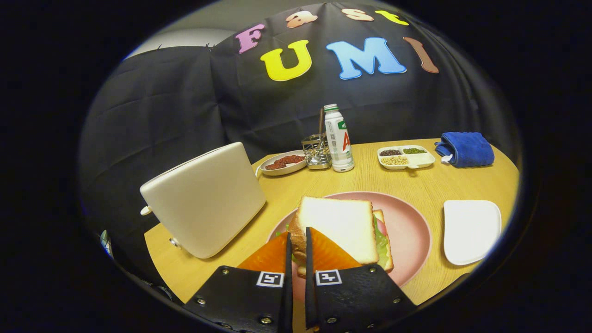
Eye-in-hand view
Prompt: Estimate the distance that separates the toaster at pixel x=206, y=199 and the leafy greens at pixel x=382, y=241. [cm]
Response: The distance is about 25.3 cm.

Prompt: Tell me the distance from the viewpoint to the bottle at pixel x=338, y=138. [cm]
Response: I'd say 38.5 cm.

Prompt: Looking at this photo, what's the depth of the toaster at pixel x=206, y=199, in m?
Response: That's 0.206 m.

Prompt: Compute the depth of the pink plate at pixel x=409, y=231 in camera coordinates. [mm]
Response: The depth is 155 mm.

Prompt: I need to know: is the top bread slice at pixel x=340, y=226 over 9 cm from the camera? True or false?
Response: True

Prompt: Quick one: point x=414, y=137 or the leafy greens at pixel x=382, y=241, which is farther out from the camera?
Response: That would be point x=414, y=137.

